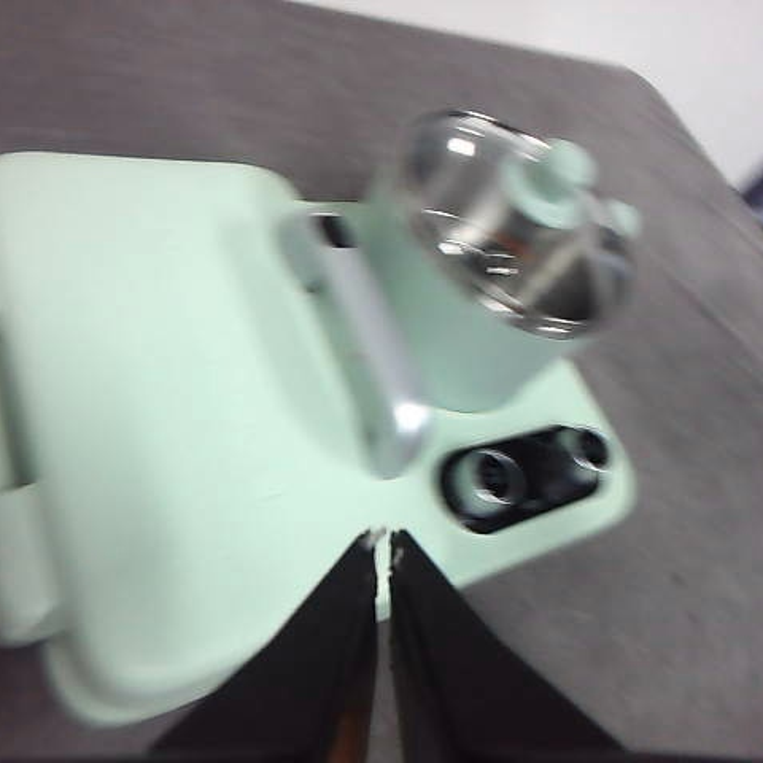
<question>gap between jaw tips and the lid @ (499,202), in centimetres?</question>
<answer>30.0 centimetres</answer>
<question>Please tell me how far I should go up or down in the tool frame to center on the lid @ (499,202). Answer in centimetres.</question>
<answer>2.6 centimetres up</answer>
